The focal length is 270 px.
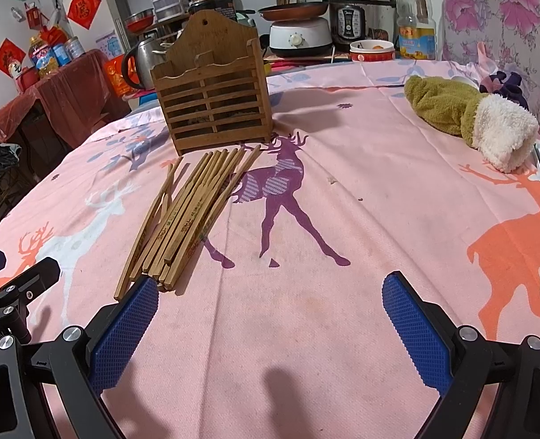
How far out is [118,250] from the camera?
0.24m

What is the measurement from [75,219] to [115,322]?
0.30 m

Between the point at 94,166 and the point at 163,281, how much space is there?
1.208 feet

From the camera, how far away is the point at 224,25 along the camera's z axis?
0.31m

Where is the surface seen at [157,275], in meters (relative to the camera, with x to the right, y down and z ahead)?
(-0.088, 0.045, 0.199)

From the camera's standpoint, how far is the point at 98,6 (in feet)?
4.81

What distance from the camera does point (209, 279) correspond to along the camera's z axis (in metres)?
0.20

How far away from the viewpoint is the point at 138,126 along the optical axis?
56.4cm

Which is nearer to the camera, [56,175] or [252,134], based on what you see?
[252,134]

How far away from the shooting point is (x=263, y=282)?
0.19 metres

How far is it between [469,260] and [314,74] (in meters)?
0.52

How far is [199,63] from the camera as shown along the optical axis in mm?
299

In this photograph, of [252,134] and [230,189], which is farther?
[252,134]

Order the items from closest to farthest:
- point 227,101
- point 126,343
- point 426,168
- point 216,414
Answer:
point 126,343, point 216,414, point 426,168, point 227,101

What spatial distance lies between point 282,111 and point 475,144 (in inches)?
11.68

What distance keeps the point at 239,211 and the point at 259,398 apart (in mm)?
164

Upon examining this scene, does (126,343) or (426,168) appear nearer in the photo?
(126,343)

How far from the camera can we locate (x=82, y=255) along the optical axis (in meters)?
0.24

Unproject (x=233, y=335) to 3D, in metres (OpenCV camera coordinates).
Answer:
(-0.023, 0.073, 0.159)

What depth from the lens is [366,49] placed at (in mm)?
540

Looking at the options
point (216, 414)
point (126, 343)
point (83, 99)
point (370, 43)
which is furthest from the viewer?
point (83, 99)

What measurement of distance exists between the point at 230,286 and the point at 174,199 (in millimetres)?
143

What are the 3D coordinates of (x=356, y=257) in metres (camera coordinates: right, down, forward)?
(0.060, 0.027, 0.185)
